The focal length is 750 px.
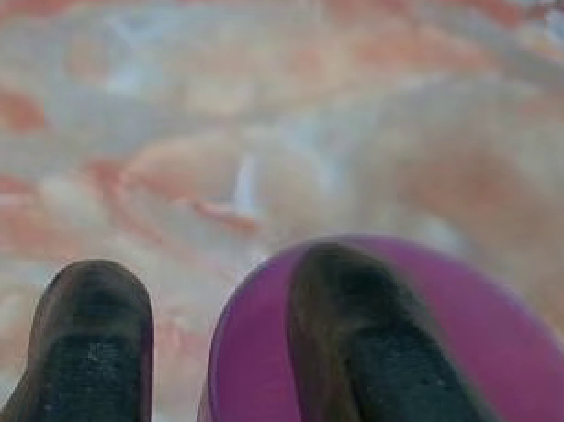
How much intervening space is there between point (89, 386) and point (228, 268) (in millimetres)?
184

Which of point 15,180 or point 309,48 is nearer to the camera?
point 15,180

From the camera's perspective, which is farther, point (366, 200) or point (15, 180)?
point (366, 200)

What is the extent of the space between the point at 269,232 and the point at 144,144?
0.059 m

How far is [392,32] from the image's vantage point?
37.3cm

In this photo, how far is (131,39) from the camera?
31.8 cm

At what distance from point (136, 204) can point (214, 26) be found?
0.385 feet

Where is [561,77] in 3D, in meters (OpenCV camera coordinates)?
(0.132, -0.063, 0.384)

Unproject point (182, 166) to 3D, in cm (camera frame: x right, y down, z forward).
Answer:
(-3.7, -1.6, 27.5)

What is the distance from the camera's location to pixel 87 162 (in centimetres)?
26.4

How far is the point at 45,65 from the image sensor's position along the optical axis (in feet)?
0.960

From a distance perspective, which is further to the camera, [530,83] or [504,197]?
[530,83]

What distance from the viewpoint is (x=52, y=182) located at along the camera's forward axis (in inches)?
9.97

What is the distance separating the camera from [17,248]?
23.0cm

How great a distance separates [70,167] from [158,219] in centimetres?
3.8

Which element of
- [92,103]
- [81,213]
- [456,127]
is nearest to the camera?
[81,213]

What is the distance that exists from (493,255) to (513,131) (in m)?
0.079

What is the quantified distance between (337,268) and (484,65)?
303 mm

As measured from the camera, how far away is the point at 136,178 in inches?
10.43

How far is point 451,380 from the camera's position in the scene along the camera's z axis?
69 mm

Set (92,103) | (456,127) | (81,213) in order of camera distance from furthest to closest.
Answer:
(456,127) → (92,103) → (81,213)

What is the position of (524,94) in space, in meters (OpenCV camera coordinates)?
(0.110, -0.053, 0.366)

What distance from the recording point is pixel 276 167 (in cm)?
28.9
